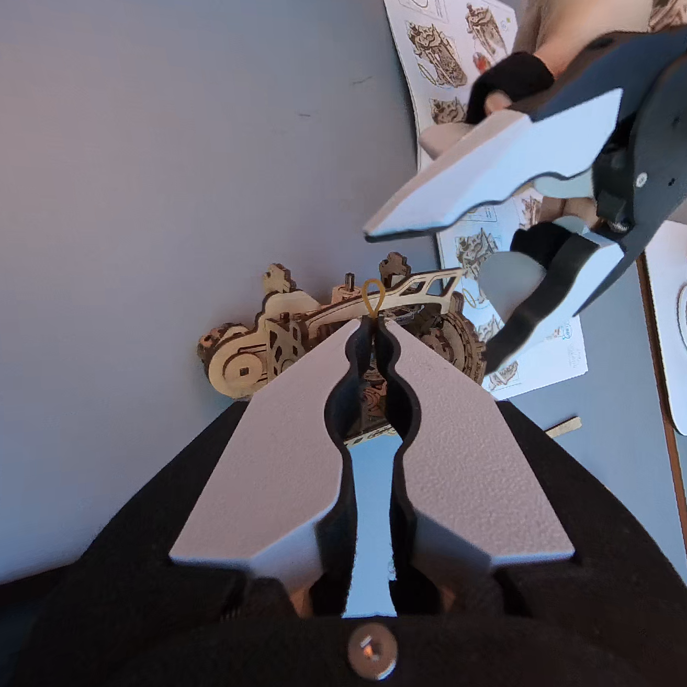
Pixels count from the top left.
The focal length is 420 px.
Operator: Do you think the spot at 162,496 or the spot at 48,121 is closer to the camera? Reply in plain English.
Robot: That's the spot at 162,496.
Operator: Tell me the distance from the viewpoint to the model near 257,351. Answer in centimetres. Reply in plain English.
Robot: Close to 16.7 centimeters.
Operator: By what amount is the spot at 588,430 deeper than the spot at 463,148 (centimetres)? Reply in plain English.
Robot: Around 17.7 centimeters deeper.
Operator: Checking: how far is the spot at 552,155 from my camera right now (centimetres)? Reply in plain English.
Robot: 14.7 centimeters or so.
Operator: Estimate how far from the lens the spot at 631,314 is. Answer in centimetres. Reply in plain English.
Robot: Maybe 37.4 centimeters.
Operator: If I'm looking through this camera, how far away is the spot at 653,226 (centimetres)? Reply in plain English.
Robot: I'd estimate 19.0 centimeters.
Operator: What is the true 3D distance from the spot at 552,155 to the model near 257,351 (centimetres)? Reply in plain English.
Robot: That's roughly 13.0 centimeters.
